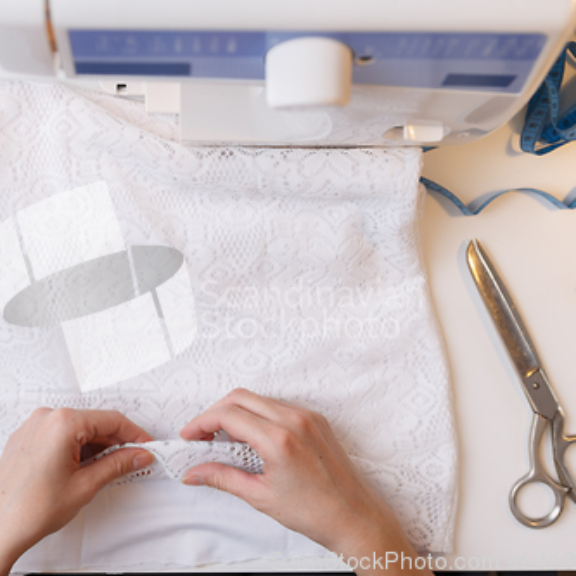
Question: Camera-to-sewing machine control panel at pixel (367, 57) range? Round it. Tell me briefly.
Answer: Looks like 38 centimetres.

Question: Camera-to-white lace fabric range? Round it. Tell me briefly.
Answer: Looks like 55 centimetres.

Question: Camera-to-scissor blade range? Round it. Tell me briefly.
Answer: Looks like 55 centimetres.

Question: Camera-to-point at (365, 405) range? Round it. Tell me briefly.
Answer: Looks like 55 centimetres.

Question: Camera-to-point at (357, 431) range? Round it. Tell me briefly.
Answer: Looks like 55 centimetres.

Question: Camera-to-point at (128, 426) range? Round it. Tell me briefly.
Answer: Looks like 53 centimetres.

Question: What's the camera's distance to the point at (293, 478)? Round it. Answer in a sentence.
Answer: That's 50 centimetres.

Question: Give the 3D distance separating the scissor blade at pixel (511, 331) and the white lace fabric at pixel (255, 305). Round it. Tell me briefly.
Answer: ~19 centimetres

